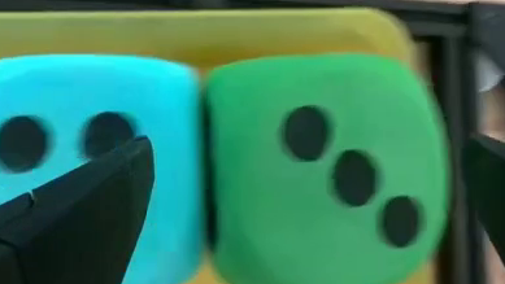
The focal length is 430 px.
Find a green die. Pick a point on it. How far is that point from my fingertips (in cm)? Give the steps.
Where the fingertips would meet: at (321, 162), depth ≈ 10.9 cm
Green die: at (329, 162), depth ≈ 13.6 cm
Forward = object depth − fingertip depth = 13.6 − 10.9 = 2.7 cm
Right of the fingertips ≈ 0.5 cm
Down from the fingertips ≈ 0.5 cm
Total distance = √(forward² + right² + down²) = √(2.7² + 0.5² + 0.5²) = 2.8 cm
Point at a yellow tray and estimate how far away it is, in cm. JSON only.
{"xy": [205, 39], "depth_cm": 16.5}
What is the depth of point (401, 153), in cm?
14.2
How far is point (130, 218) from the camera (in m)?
0.092
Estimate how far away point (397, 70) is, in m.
0.152
